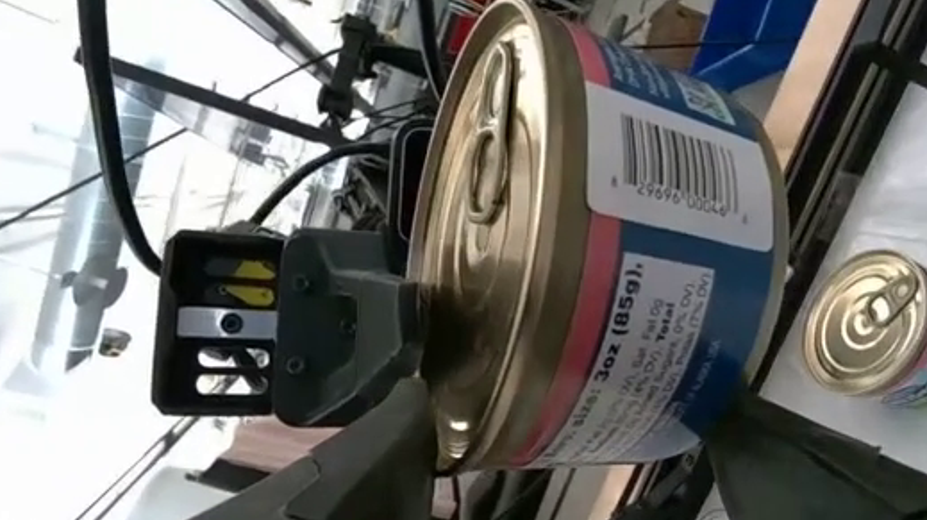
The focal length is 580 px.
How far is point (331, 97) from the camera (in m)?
0.977
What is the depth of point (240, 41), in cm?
351.3
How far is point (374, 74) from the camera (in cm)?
112.7
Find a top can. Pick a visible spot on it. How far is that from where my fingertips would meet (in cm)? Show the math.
Where the fingertips would meet: pixel (574, 402), depth ≈ 10.9 cm
Top can: pixel (867, 322), depth ≈ 31.9 cm
Ahead = object depth − fingertip depth = 31.9 − 10.9 = 21.0 cm
Right of the fingertips ≈ 18.3 cm
Down from the fingertips ≈ -0.8 cm
Total distance = √(ahead² + right² + down²) = √(21.0² + 18.3² + (-0.8)²) = 27.9 cm
